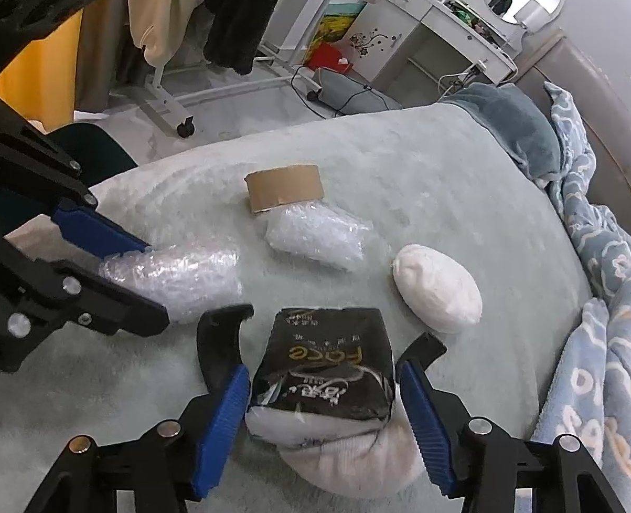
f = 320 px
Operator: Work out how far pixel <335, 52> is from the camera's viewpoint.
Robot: Around 1364mm.
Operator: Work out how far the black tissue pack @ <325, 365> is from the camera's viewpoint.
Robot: Around 117mm.
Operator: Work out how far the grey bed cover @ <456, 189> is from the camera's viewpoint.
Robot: Around 388mm.
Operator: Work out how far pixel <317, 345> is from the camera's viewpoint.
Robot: Around 128mm.
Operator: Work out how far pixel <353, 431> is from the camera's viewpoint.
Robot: Around 99mm.
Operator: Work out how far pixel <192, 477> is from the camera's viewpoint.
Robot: Around 58mm.
